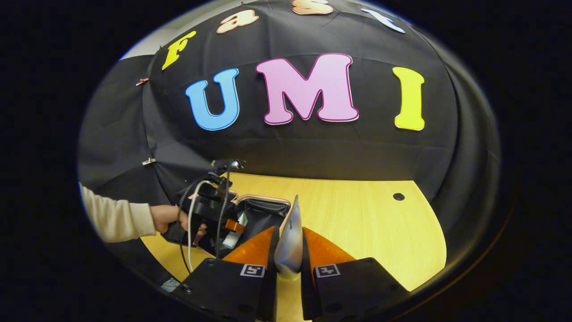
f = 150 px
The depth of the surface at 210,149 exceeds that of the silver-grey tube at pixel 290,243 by 582 millimetres.
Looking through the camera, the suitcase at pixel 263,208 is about 491 millimetres away.
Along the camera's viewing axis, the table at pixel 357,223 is 395 millimetres out.
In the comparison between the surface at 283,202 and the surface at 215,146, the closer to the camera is the surface at 283,202.
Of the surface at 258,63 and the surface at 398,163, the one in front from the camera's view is the surface at 258,63.
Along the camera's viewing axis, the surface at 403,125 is 391 millimetres out.
